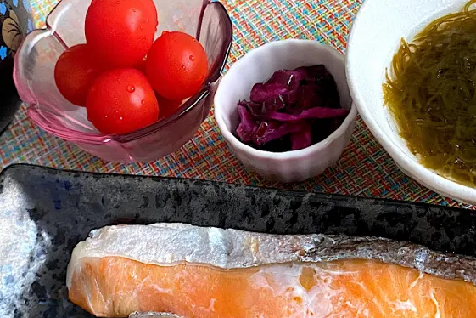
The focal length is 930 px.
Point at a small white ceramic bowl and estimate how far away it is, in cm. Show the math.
Location: (261, 73)
Edges: (270, 42), (297, 180)
Apparent size = √((297 − 270)² + (180 − 42)²) = 141 px
Physical size ≈ 5.6 cm
Depth = focal length × physical size ÷ apparent size = 930 × 5.6 ÷ 141 = 36.9 cm
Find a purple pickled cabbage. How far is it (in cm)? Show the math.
Location: (291, 110)
Edges: (237, 132), (338, 91)
Apparent size = √((338 − 237)² + (132 − 91)²) = 109 px
Physical size ≈ 4.3 cm
Depth = focal length × physical size ÷ apparent size = 930 × 4.3 ÷ 109 = 36.7 cm
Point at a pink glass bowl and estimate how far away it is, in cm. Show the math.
Location: (70, 31)
Edges: (30, 111), (229, 18)
Apparent size = √((229 − 30)² + (111 − 18)²) = 220 px
Physical size ≈ 9.2 cm
Depth = focal length × physical size ÷ apparent size = 930 × 9.2 ÷ 220 = 38.9 cm
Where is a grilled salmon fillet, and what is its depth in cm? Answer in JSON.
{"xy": [305, 292], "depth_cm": 33.6}
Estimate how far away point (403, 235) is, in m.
0.35
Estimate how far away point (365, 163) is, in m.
0.39
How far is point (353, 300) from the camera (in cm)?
33.2
